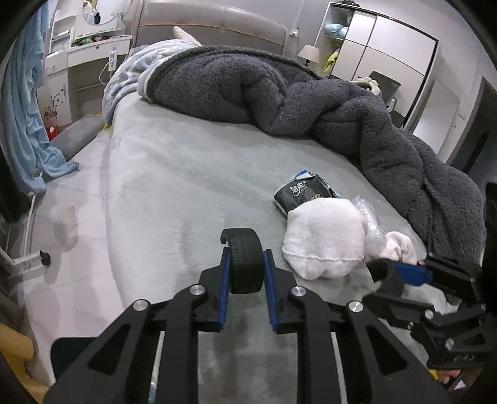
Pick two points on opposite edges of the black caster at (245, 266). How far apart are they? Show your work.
Actual size ≈ 4.4 cm
Opposite edges: (238, 228), (250, 293)
Size in pixels = √((250 − 238)² + (293 − 228)²) = 66 px
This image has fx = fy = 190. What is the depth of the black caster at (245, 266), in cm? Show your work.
Distance = focal length × actual size ÷ size in pixels = 190 × 4.4 ÷ 66 = 12.7 cm
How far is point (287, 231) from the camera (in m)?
0.17
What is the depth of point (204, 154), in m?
0.25
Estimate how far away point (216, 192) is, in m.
0.21
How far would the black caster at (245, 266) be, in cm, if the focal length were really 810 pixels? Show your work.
Distance = focal length × actual size ÷ size in pixels = 810 × 4.4 ÷ 66 = 54.0 cm
